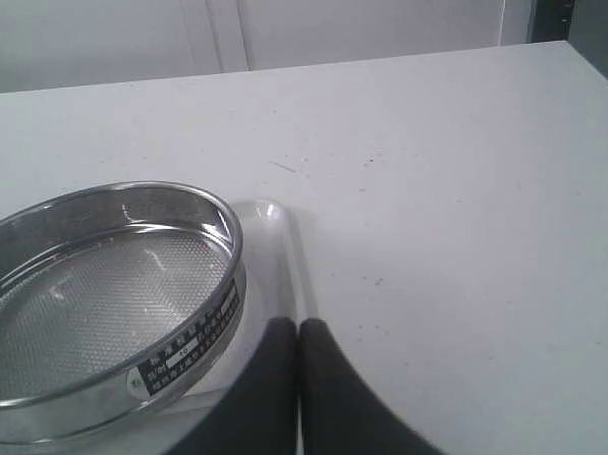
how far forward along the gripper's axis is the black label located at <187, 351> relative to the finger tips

0.129 meters

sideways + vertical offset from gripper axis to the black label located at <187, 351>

Left 0.056 meters, down 0.086 meters

